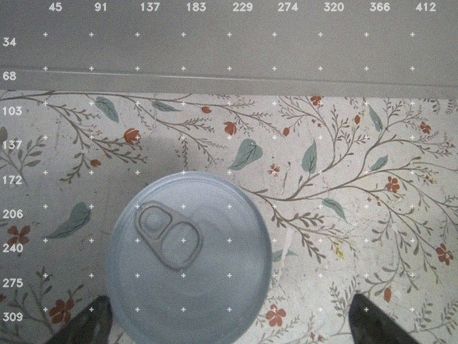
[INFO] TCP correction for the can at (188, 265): Left by 1.8 cm and up by 0.3 cm
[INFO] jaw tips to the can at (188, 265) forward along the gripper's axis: 1.9 cm
